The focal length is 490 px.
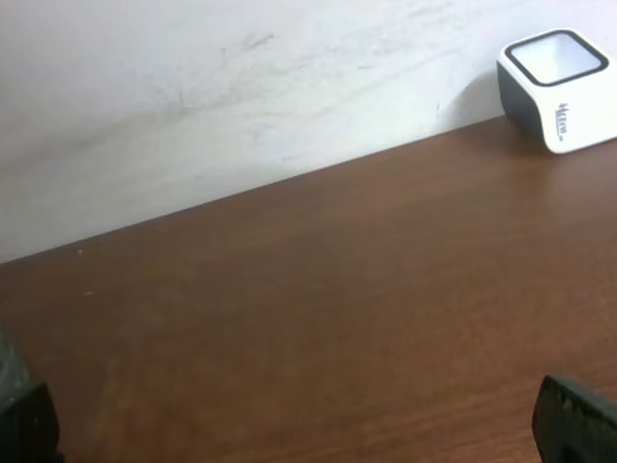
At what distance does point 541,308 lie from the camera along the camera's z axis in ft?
1.073

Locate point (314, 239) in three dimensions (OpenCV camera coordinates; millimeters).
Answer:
(6, 8, 490)

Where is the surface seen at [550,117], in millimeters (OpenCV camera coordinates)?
(231, -109, 466)

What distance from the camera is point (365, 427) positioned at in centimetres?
28.8

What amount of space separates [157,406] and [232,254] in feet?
0.641

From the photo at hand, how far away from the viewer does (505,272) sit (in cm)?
36.7

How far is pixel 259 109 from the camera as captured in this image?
0.598 m

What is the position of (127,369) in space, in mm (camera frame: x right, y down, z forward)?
(-151, 115, 400)

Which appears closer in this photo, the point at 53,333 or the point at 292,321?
the point at 292,321

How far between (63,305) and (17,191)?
0.217 m

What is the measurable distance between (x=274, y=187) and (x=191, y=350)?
0.283 metres

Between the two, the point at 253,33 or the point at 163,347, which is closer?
the point at 163,347

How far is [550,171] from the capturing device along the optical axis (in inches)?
18.42

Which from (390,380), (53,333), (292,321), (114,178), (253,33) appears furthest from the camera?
(114,178)

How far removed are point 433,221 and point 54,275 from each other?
46.9 centimetres

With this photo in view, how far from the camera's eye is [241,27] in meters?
0.549

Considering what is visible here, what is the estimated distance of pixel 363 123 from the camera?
0.609 m

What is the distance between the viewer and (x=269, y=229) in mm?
537

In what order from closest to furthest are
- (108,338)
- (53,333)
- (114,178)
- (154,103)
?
(108,338), (53,333), (154,103), (114,178)

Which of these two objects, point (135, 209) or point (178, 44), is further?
point (135, 209)

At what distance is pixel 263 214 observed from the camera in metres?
0.574

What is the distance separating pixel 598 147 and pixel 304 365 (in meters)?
0.362

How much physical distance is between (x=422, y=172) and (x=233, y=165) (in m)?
0.243
